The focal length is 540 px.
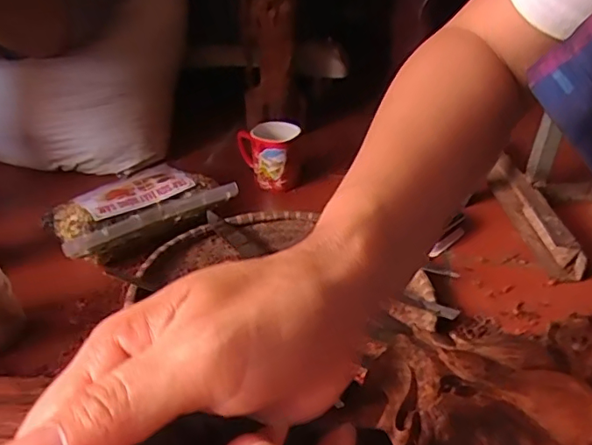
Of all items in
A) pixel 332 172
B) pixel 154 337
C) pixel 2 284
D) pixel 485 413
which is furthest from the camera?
pixel 332 172

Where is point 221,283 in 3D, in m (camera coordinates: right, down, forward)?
(-0.023, 0.019, 0.167)

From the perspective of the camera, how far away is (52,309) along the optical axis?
0.620 meters

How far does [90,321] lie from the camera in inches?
24.39

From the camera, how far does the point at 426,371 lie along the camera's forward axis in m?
0.290

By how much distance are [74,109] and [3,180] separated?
0.725 feet

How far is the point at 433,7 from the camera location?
0.886m

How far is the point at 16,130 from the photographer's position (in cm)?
92.4

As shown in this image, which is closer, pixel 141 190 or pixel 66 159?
pixel 141 190

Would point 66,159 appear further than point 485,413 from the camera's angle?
Yes

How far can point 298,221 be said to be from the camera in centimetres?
74.9

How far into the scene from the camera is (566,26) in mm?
273

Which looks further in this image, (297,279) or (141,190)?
(141,190)

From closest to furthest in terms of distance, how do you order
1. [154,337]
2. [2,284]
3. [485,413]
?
[154,337] → [485,413] → [2,284]

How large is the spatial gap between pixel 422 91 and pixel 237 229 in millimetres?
467

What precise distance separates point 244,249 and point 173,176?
0.508 ft

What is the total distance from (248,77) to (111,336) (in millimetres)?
955

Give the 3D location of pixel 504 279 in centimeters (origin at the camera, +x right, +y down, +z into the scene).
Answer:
(25.6, 6.9, 66.5)

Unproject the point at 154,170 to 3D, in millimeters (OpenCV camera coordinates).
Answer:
(-200, -74, 769)

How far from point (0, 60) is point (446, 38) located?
80.0 cm

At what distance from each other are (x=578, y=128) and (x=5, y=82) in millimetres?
874

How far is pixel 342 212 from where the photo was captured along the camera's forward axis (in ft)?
0.696

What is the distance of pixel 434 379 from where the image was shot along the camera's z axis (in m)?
0.283
